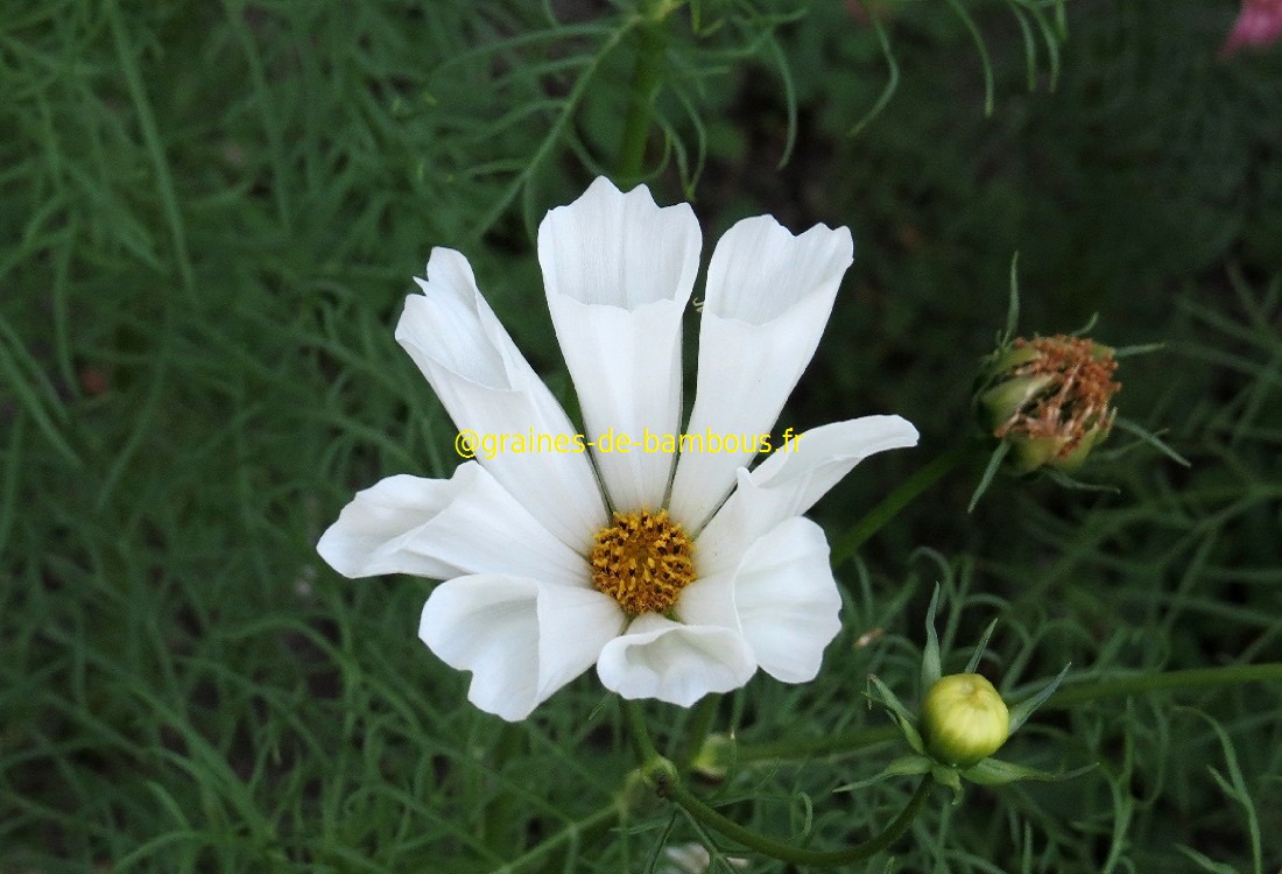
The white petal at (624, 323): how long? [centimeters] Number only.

3.9

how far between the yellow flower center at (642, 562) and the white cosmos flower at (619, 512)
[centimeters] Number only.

1.1

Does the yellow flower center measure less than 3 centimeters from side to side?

Yes

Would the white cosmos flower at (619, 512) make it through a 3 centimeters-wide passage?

No

